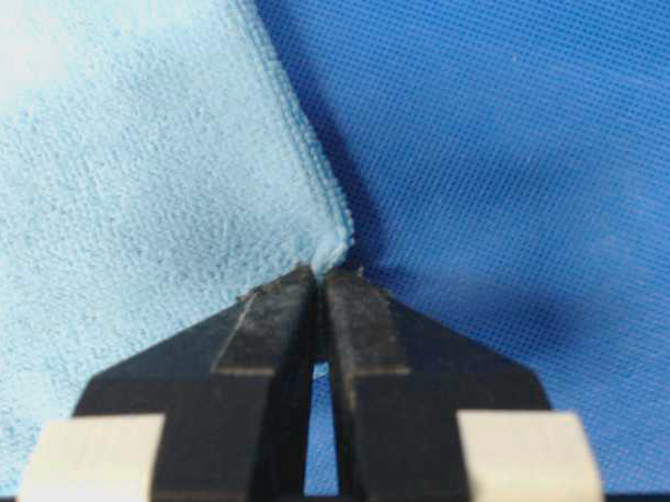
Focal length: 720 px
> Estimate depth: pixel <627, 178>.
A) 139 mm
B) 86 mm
A) 139 mm
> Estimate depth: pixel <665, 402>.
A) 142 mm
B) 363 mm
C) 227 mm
A) 142 mm
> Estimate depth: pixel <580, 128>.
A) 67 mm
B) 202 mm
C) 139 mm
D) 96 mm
C) 139 mm
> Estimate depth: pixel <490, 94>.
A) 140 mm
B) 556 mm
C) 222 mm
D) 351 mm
A) 140 mm
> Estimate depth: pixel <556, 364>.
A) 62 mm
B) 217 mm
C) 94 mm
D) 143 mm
D) 143 mm
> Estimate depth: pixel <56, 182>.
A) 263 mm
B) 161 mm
B) 161 mm
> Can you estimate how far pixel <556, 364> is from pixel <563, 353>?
3 mm
